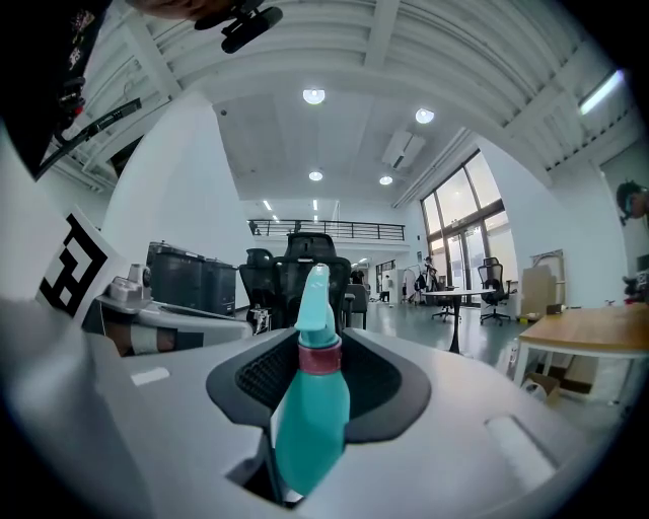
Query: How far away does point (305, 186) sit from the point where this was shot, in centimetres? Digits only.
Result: 628.7
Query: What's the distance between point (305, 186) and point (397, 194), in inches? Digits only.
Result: 160.5
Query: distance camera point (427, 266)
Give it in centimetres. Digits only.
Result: 436.3
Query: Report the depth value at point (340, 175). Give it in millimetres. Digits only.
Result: 5735
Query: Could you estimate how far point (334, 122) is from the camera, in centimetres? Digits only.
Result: 368.0
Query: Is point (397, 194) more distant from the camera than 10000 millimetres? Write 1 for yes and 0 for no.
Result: 0
